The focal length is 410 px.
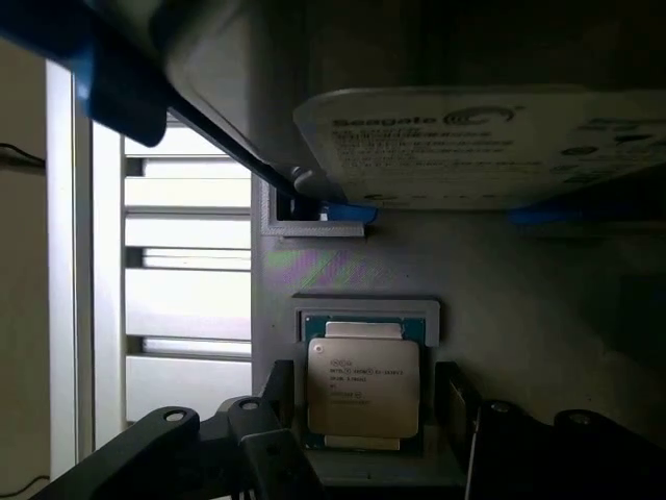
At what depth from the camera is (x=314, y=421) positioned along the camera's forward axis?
0.497 feet

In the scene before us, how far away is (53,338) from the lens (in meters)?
0.180

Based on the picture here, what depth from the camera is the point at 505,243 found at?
0.516 feet

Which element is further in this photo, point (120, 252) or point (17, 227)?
point (17, 227)

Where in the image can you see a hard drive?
(480, 146)

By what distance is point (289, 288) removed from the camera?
0.165 meters

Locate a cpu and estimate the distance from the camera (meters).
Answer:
(362,388), 0.149 meters

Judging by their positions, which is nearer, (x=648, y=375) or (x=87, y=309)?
(x=648, y=375)

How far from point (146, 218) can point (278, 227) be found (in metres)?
0.083

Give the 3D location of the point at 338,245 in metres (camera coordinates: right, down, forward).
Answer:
(0.002, -0.004, 0.163)

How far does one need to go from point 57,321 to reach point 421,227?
163 millimetres

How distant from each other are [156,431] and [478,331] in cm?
11.9

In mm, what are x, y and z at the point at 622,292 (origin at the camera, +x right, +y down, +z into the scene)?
(109, 14, 152)

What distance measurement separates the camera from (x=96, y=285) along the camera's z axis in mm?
181

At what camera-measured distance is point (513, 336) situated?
0.158m

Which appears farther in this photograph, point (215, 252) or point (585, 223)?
point (215, 252)

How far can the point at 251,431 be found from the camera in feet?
0.300

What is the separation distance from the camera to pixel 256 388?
168 millimetres
